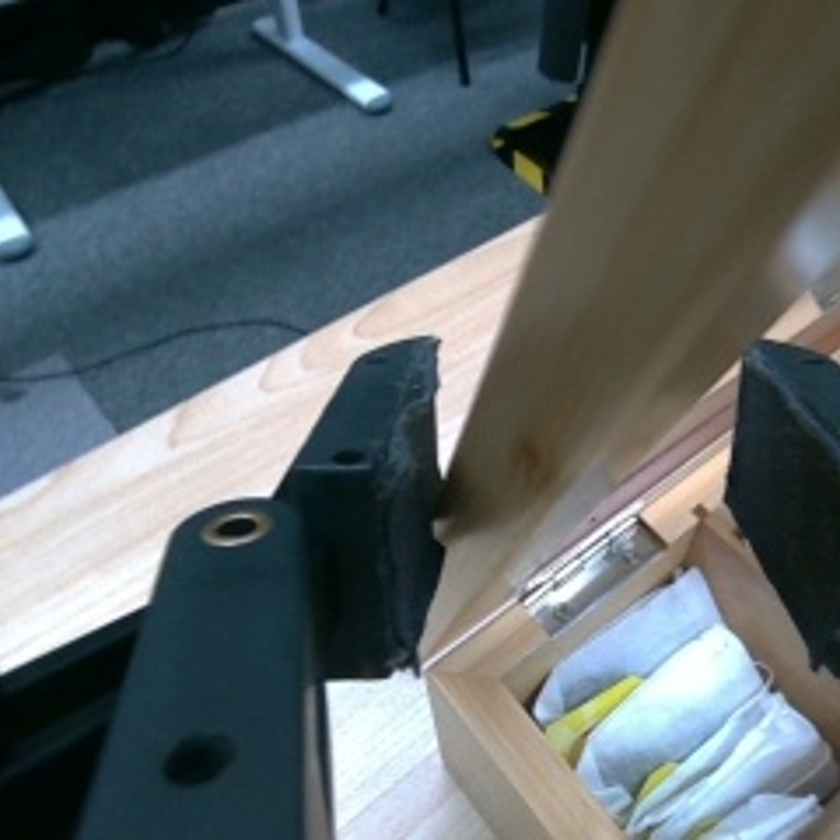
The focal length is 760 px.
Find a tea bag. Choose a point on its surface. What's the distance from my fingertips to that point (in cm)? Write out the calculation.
Where the fingertips would meet: at (604, 464), depth ≈ 11.2 cm
Tea bag: at (673, 617), depth ≈ 20.1 cm
Ahead = object depth - fingertip depth = 20.1 - 11.2 = 8.9 cm
Right of the fingertips ≈ 2.7 cm
Down from the fingertips ≈ 4.6 cm
Total distance = sqrt(ahead^2 + right^2 + down^2) = sqrt(8.9^2 + 2.7^2 + 4.6^2) = 10.4 cm
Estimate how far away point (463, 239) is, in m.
1.42
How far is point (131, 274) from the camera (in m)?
1.33
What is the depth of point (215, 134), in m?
1.61
